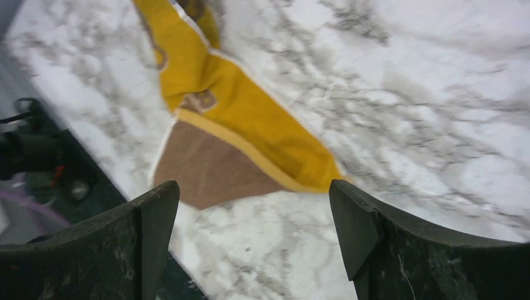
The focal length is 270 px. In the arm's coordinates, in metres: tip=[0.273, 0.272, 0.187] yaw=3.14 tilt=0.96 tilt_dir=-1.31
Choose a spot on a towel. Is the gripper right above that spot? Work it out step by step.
Towel: at (250, 119)
Where the gripper would land: (308, 173)
Offset right in the image ≈ -0.073 m
Offset up in the image ≈ 0.065 m
Image right, in the arm's axes = (cos(yaw), sin(yaw)) = (cos(3.14), sin(3.14)) = (-1.000, 0.002)
Image up, in the arm's axes = (-sin(yaw), cos(yaw)) = (-0.002, -1.000)
Move = offset right × image right + offset up × image up = -0.073 × (-1.000, 0.002) + 0.065 × (-0.002, -1.000) = (0.073, -0.065) m
Target = tip + move = (0.273, 0.272) + (0.073, -0.065) = (0.346, 0.207) m
Distance to move = √(0.073² + (-0.065)²) = 0.098 m
Lined up (within 0.02 m)? 0.098 ≥ 0.02, so no
